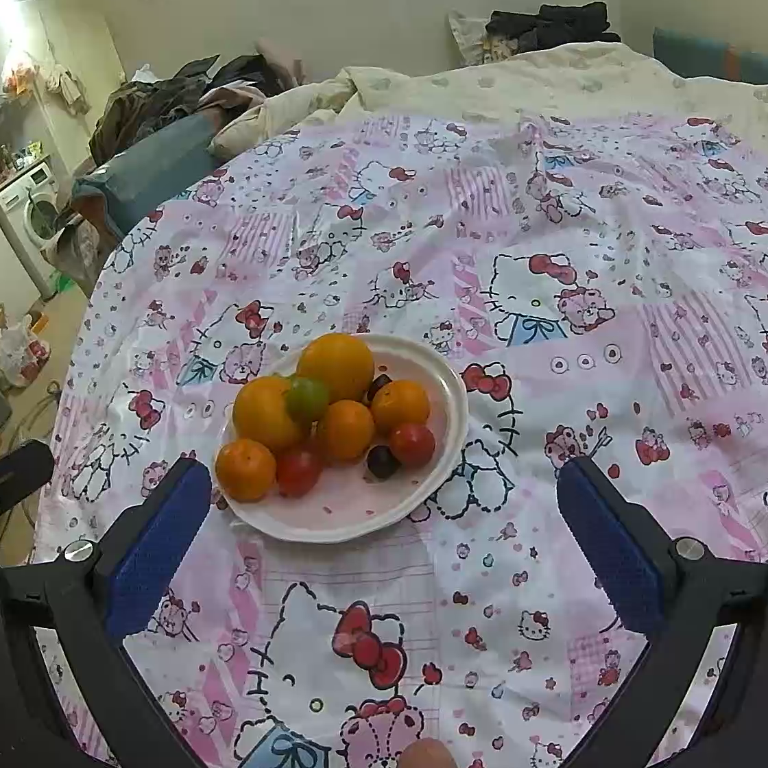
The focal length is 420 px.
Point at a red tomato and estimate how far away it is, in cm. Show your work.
Location: (409, 443)
Opposite edges: (396, 427), (429, 460)
Size in pixels = √((429 - 396)² + (460 - 427)²) = 47 px
Real size ≈ 3.2 cm
Depth = focal length × real size / size in pixels = 420 × 3.2 / 47 = 28.6 cm
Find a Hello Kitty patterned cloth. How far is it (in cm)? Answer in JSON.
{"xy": [631, 295], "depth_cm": 31.9}
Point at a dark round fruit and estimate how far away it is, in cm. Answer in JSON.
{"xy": [383, 465], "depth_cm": 28.8}
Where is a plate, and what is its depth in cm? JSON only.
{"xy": [345, 508], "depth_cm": 27.7}
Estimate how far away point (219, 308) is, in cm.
47.9
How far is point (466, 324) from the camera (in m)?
0.38
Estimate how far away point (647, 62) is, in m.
0.81
